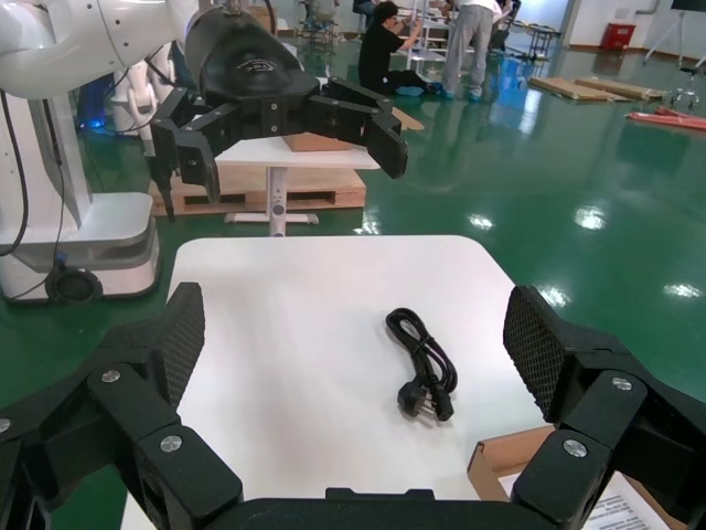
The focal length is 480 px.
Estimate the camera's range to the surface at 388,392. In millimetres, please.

I'd say 594 millimetres.

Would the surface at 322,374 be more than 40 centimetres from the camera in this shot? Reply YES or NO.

YES

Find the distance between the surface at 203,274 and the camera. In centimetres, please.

Close to 78.5 centimetres.

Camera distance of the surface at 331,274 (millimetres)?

797 millimetres or so.

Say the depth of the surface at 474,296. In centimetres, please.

I'd estimate 76.2 centimetres.

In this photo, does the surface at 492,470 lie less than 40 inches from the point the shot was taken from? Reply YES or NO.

YES

